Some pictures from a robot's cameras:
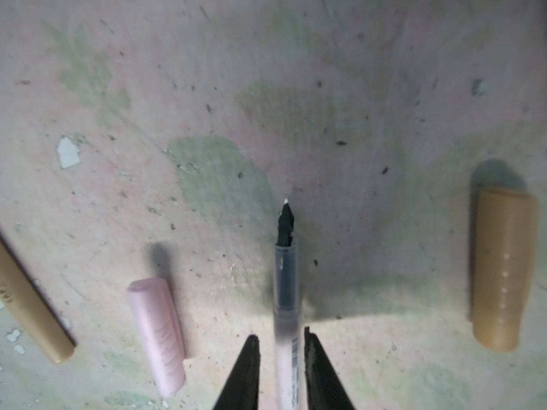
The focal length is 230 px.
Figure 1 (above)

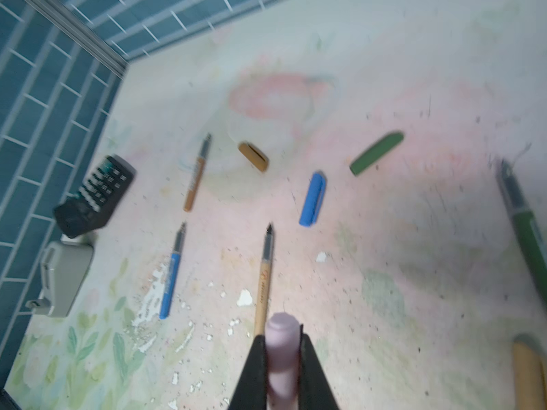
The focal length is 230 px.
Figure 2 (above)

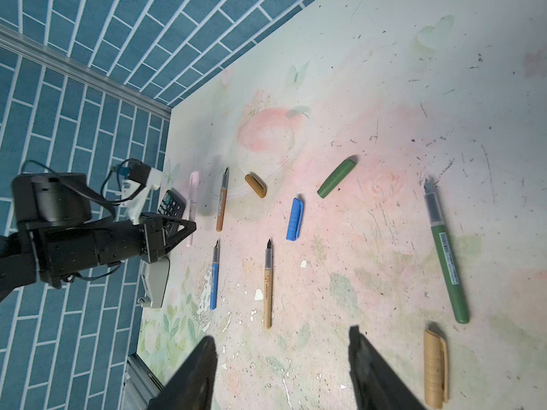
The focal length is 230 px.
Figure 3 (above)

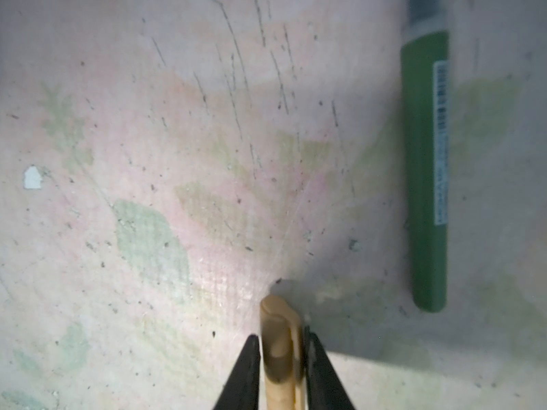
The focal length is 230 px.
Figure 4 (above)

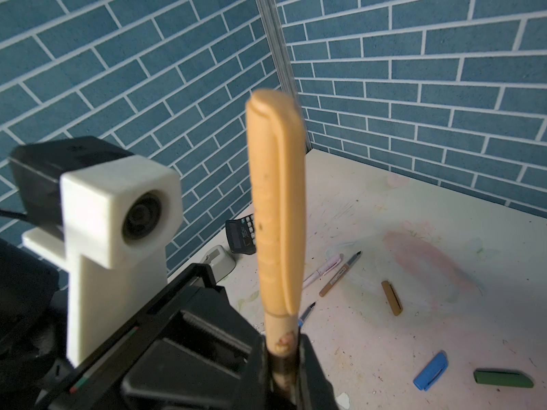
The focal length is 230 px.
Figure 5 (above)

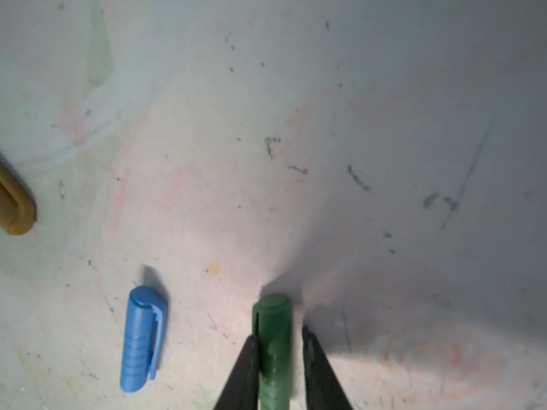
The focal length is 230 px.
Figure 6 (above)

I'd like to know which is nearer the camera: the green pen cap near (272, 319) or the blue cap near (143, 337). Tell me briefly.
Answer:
Going with the green pen cap.
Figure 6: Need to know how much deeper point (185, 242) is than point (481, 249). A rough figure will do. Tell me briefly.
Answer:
Looks like 32 mm.
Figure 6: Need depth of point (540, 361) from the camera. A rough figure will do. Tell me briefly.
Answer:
I'd estimate 71 mm.
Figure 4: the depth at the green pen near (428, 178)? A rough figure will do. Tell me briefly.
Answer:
I'd estimate 68 mm.
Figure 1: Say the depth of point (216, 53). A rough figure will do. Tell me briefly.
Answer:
I'd estimate 77 mm.
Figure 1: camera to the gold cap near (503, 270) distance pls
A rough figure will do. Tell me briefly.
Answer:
Depth: 73 mm.
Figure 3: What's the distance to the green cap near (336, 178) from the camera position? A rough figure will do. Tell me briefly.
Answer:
Around 295 mm.
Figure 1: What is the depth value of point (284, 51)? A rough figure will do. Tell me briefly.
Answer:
I'd say 74 mm.
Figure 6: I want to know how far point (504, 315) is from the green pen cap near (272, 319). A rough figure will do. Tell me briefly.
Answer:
It's about 77 mm.
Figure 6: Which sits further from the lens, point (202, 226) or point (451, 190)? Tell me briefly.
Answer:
Point (202, 226) is further away.
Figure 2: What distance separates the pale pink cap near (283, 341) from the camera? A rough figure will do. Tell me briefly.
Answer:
About 80 mm.
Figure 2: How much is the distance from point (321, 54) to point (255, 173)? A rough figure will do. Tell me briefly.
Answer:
It's about 182 mm.
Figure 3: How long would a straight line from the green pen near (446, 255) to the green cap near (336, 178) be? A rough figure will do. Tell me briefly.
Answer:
Somewhere around 141 mm.
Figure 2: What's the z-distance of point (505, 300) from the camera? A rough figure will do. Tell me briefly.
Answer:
Roughly 167 mm.
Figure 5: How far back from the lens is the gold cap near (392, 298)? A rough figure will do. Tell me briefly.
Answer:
Roughly 392 mm from the viewpoint.
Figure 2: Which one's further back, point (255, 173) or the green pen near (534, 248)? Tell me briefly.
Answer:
Point (255, 173), by depth.
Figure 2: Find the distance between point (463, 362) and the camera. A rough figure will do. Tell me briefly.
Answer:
It's roughly 166 mm from the lens.
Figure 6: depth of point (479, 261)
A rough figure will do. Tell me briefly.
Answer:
It's roughly 70 mm from the lens.
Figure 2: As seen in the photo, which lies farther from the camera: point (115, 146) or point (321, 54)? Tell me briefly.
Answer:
That would be point (115, 146).
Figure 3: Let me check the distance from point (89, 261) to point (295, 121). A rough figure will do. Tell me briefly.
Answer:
340 mm
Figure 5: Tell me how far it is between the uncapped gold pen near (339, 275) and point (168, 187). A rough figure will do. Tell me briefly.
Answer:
Roughly 433 mm in a straight line.
